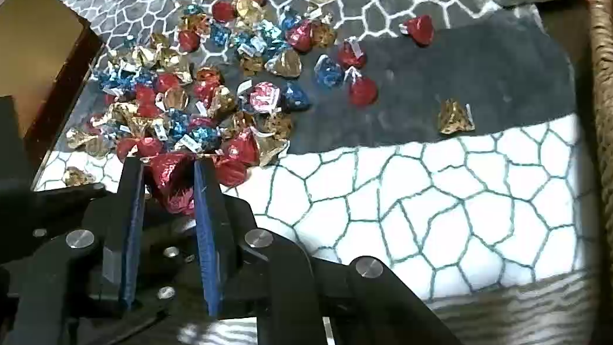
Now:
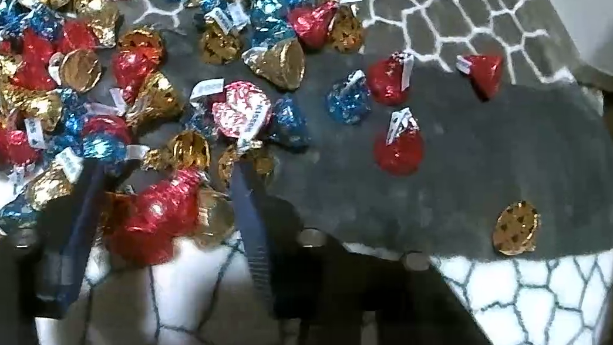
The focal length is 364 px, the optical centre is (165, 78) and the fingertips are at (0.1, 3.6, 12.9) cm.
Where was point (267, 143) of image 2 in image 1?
[285, 110]
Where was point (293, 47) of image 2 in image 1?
[288, 53]
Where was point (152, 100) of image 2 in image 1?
[220, 100]
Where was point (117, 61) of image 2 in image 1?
[195, 88]
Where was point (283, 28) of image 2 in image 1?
[283, 44]
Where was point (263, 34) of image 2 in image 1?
[273, 51]
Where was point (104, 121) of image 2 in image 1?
[199, 119]
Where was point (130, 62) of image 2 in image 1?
[203, 86]
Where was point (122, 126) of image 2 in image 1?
[208, 119]
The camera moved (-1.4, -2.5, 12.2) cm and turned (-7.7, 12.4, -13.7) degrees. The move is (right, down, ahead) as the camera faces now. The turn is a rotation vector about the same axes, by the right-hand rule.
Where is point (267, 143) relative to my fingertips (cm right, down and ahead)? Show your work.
Same point in image 1: (285, 110)
Lens distortion: small
With the camera's turn undone = (285, 110) rotated by (7.7, -12.4, 13.7) degrees = (198, 78)
Shift in x = 198 - 267 = -69 px
Pixels from centre = 198 - 165 = 33 px
Depth = (focal length * move right - pixels from centre * move ahead) / shift = (364 * (-1.4) - 33 * 12.2) / (-69) = (-509.6 - 402.6) / (-69) = -912.2 / (-69) = 13.2 cm
Right of the camera = (x - centre x) * depth / focal length = (267 - 165) * 13.2 / 364 = 3.7 cm
Down from the camera = (y - centre y) * depth / focal length = (143 - 78) * 13.2 / 364 = 2.4 cm
From the fingertips = (right, down, depth) - fingertips = (3.7, 2.4, 13.2) - (0.1, 3.6, 12.9) = (3.6, -1.2, 0.3) cm
Would the fingertips close on that exact spot? maybe
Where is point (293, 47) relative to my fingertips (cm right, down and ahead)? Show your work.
Same point in image 1: (288, 53)
Lens distortion: small
With the camera's turn undone = (288, 53) rotated by (7.7, -12.4, 13.7) degrees = (215, 26)
Shift in x = 215 - 293 = -78 px
Pixels from centre = 215 - 165 = 50 px
Depth = (focal length * move right - pixels from centre * move ahead) / shift = (364 * (-1.4) - 50 * 12.2) / (-78) = (-509.6 - 610) / (-78) = -1119.6 / (-78) = 14.4 cm
Right of the camera ≈ 5.3 cm
Down from the camera ≈ -1.3 cm
From the fingertips = (right, down, depth) - fingertips = (5.3, -1.3, 14.4) - (0.1, 3.6, 12.9) = (5.2, -4.9, 1.5) cm
Would the fingertips close on that exact spot? no
